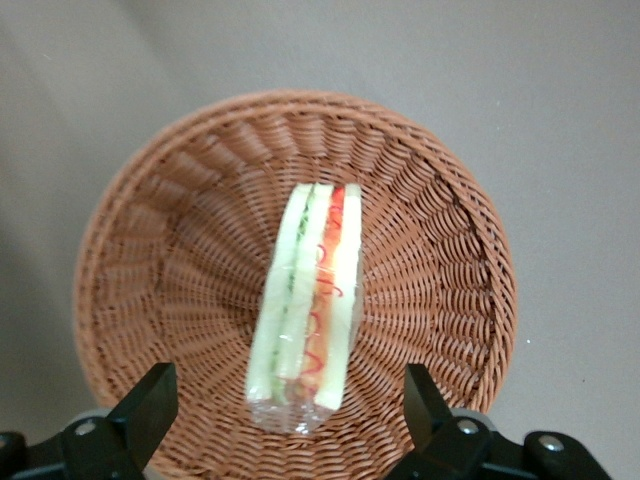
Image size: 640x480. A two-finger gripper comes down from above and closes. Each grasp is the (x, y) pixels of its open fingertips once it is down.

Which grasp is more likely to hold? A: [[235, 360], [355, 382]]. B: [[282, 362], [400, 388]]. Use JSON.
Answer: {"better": "A", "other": "finger_hits_object"}

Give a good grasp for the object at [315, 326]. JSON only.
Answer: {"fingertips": [[237, 359], [354, 383]]}

